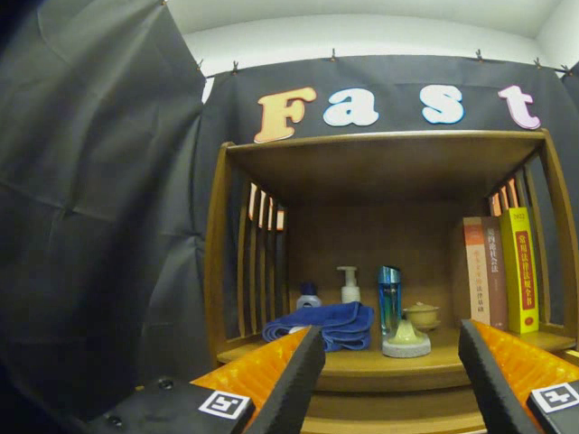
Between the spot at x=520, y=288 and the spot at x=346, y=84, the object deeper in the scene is the spot at x=346, y=84.
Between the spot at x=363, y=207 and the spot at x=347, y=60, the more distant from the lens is the spot at x=347, y=60.
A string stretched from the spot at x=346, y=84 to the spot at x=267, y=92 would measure 33.0 cm.
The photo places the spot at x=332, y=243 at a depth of 78.4 cm.
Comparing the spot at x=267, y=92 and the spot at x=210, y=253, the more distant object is the spot at x=267, y=92.
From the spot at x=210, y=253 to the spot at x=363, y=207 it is 45.9 cm.
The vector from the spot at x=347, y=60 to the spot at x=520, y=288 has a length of 118.0 cm.
